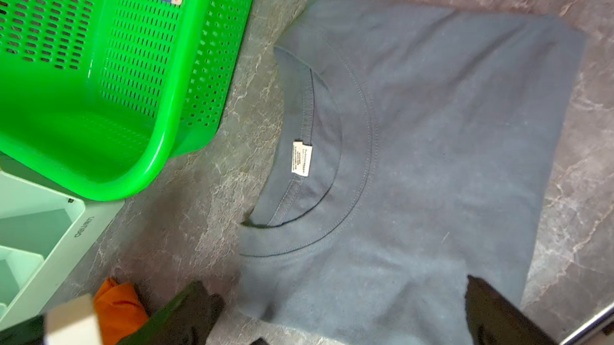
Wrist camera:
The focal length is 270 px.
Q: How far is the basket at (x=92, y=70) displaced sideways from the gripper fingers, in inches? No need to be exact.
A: 12 in left
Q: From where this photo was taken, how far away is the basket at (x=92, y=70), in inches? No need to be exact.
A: about 13 in
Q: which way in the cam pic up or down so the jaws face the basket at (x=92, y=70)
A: up
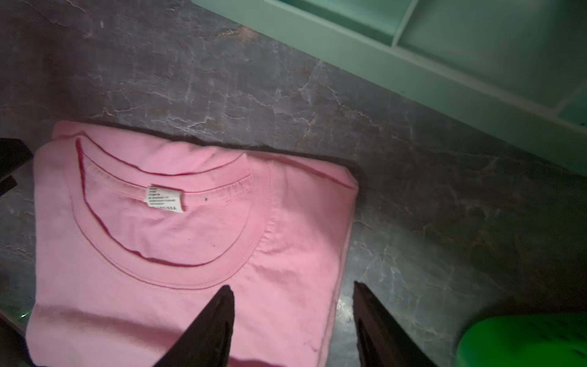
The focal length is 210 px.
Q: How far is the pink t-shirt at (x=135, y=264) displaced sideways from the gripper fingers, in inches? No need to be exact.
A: 5 in left
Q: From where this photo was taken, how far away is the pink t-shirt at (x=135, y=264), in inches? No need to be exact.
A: about 7 in
